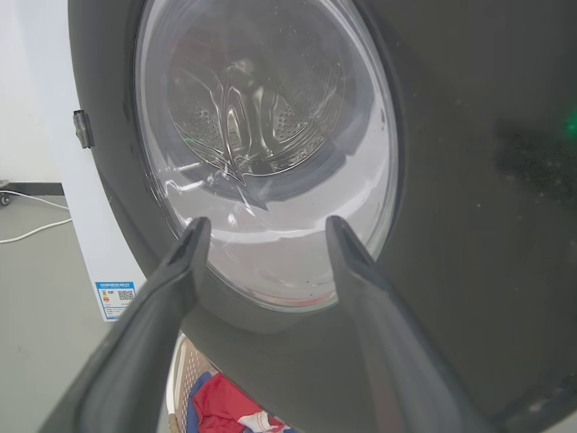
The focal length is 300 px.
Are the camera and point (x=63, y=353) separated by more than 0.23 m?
Yep.
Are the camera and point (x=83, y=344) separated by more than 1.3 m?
Nope.
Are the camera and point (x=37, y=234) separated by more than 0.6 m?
Yep.
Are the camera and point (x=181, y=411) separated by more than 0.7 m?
Nope.
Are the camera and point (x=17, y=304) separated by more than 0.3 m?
Yep.
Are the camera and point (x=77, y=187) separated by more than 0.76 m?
Nope.
